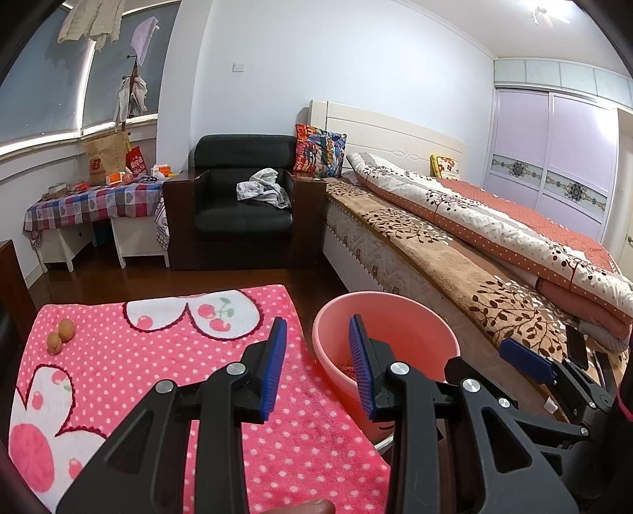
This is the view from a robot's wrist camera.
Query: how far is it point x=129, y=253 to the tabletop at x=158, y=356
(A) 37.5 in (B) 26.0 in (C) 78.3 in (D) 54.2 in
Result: (D)
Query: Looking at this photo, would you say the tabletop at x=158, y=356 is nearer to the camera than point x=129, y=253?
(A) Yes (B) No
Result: (A)
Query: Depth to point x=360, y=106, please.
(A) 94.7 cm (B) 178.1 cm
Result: (B)
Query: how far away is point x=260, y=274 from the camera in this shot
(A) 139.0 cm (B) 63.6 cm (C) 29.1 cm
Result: (A)
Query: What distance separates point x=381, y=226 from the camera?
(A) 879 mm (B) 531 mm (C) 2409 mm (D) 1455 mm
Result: (A)
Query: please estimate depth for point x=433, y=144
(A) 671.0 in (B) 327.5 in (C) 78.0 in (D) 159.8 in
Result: (C)
